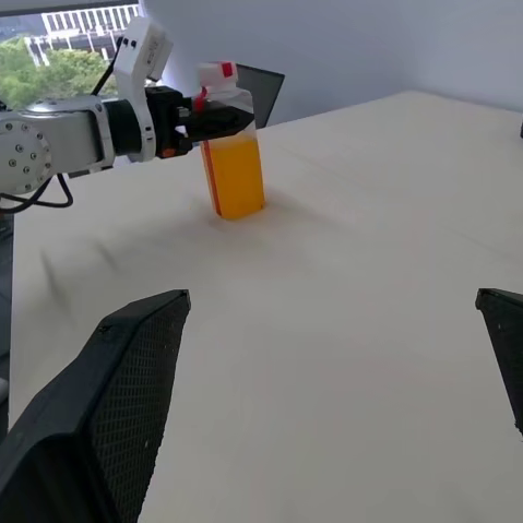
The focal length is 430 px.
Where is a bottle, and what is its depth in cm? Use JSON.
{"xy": [232, 157], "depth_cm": 42.4}
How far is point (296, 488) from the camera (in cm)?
20.8
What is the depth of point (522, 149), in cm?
52.7
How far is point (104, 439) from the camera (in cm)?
6.1
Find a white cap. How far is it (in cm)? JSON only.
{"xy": [214, 73], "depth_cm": 38.3}
